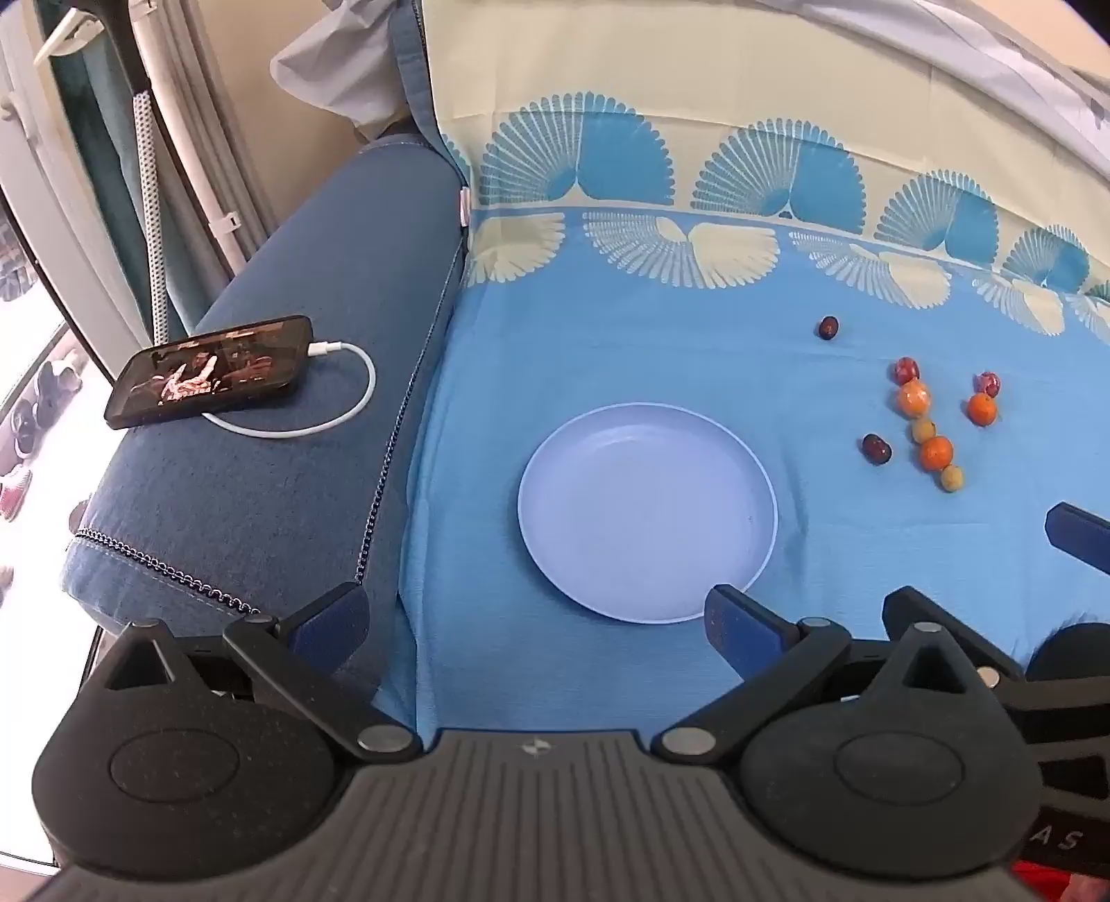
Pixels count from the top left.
With the camera held level facing south, which way from centre lies the phone, west or east?
=> east
A crop window starts centred on the image; to move it farther from the phone, should it slide right or left?
=> right
